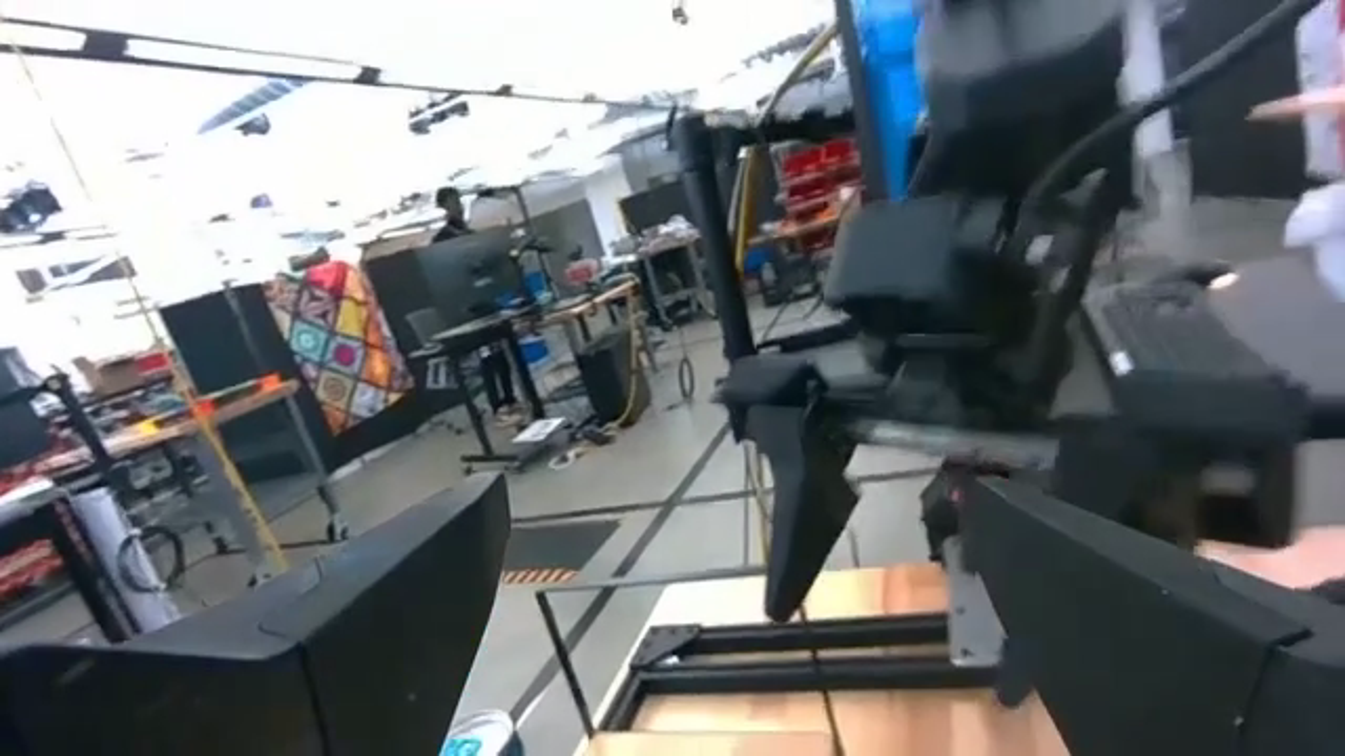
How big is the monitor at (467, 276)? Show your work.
Actual span ~ 54.3 cm
Edges: (428, 290), (516, 260)
Apparent span = sqrt((516 - 428)**2 + (290 - 260)**2) = 93 px
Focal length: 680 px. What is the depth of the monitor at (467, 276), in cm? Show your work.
Depth = focal length * actual span / apparent span = 680 * 54.3 / 93 = 397.0 cm
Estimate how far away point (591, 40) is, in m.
4.79
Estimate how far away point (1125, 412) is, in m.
0.19
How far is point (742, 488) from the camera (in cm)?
318.2
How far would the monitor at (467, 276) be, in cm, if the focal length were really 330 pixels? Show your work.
Depth = focal length * actual span / apparent span = 330 * 54.3 / 93 = 192.7 cm
